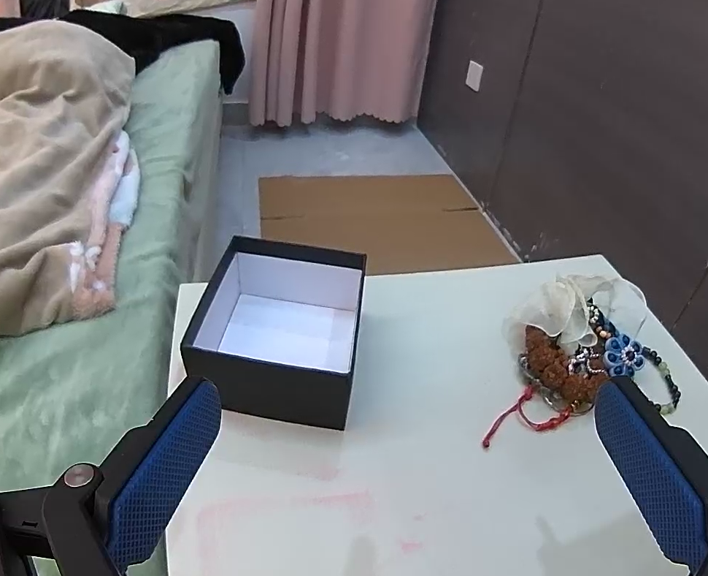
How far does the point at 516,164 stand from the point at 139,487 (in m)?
1.263

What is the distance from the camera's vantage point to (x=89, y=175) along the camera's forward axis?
0.455 m

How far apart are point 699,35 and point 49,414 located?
1.010 m

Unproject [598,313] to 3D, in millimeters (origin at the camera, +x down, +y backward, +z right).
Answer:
(25, -331, 200)

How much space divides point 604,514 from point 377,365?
0.650ft

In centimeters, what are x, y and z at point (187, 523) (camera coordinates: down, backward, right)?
(13.8, -22.5, -10.0)

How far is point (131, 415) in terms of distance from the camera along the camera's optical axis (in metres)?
0.282

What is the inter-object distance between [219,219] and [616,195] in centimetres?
102.2

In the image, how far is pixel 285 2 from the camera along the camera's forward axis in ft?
4.310

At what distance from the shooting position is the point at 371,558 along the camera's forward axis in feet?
0.730

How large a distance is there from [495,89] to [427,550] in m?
1.313

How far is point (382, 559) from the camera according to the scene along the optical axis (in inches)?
8.75

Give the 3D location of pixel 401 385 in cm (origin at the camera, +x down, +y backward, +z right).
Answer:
(7.1, -32.0, 3.4)

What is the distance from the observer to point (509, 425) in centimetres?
29.8

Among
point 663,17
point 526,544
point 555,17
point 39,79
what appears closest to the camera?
point 526,544

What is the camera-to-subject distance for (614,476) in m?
0.260

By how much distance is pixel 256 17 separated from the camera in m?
1.334

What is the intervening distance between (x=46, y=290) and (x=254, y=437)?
0.726 ft

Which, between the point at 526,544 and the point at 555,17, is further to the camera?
the point at 555,17

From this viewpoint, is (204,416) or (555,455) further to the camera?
(555,455)

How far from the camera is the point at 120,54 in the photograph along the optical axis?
0.620 metres

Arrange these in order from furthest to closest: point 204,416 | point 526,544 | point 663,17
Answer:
point 663,17 > point 526,544 > point 204,416

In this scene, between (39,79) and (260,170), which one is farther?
(260,170)
